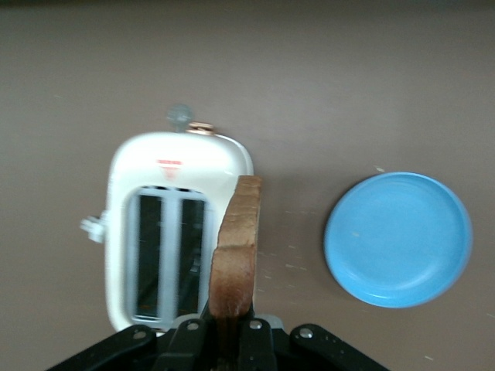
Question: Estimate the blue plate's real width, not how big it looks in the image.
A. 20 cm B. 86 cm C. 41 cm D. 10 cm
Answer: A

